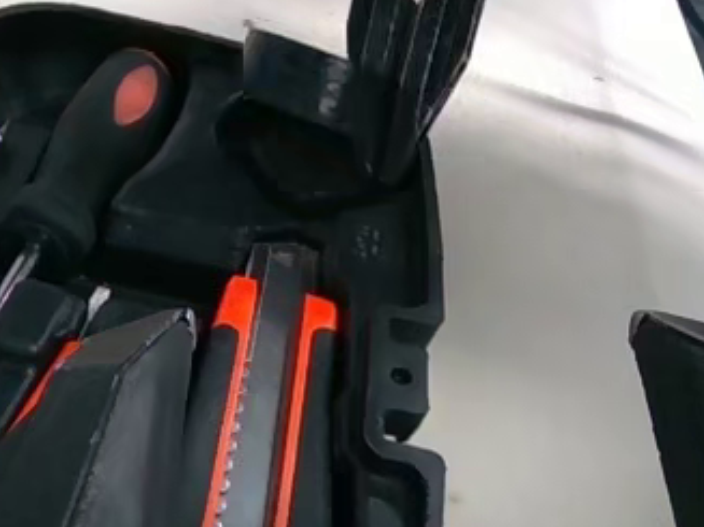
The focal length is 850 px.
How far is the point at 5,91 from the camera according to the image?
23.9 cm

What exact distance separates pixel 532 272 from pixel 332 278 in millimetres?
79

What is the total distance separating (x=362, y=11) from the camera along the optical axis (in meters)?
0.230

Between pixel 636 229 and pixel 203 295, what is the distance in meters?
0.156

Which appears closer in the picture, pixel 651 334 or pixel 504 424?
pixel 651 334

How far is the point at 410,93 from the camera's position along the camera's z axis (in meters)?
0.222

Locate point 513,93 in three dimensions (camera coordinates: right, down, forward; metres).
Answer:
(0.064, -0.067, 0.338)

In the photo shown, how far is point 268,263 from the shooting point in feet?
0.650

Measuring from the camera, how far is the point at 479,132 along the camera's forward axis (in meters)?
0.311

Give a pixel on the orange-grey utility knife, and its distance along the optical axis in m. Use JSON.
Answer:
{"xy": [263, 467], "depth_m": 0.155}

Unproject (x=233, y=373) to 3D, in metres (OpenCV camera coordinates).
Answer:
(-0.024, 0.022, 0.170)

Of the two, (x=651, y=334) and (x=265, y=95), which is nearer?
(x=651, y=334)

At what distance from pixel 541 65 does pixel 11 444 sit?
32.6 centimetres

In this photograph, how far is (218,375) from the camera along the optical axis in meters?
0.169

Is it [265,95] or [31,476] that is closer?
[31,476]

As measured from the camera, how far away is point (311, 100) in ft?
0.738

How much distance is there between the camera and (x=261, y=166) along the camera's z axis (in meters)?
0.224
